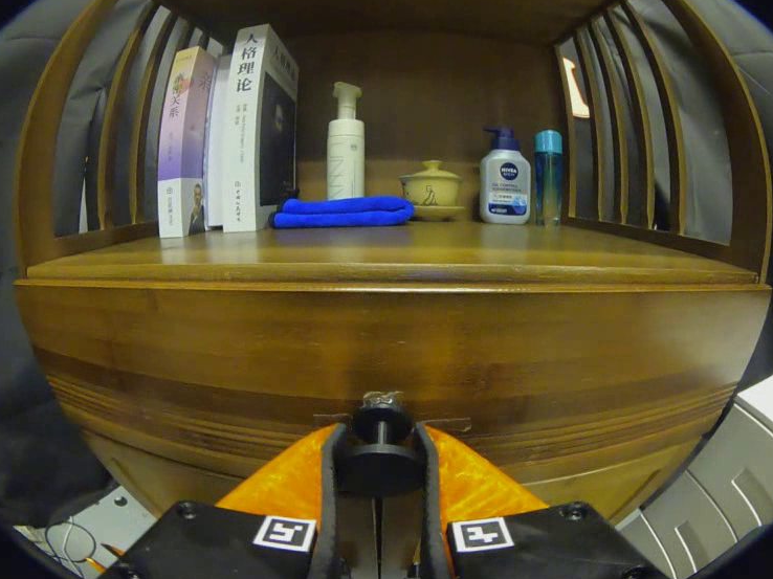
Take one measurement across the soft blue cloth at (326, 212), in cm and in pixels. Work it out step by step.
Physical span ≈ 13.4 cm
Edges: (274, 214), (413, 210)
Span in pixels = √((413 − 274)² + (214 − 210)²) = 139 px
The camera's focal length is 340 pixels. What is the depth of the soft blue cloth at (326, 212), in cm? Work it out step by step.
Distance = focal length × physical span / span in pixels = 340 × 13.4 / 139 = 32.8 cm
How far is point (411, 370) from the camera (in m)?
0.144
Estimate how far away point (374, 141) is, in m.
0.442
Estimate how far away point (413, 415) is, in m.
0.149
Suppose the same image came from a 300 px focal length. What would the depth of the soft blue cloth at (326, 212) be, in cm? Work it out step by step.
Distance = focal length × physical span / span in pixels = 300 × 13.4 / 139 = 28.9 cm
